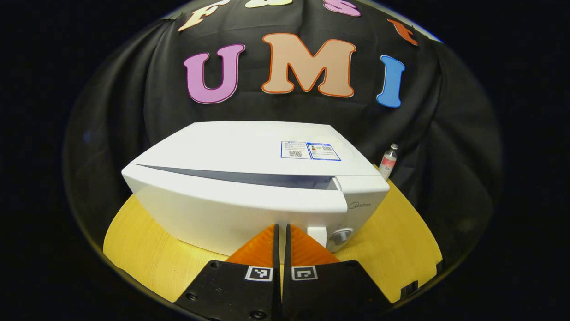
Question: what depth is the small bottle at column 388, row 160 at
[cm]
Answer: around 46.0 cm

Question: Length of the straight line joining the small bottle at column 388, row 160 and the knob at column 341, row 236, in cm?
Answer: around 42.4 cm

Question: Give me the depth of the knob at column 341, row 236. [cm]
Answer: around 19.5 cm

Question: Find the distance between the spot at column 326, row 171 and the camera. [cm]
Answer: around 17.7 cm

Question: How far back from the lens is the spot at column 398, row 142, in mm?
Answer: around 555 mm

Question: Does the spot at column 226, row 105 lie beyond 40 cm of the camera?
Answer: yes

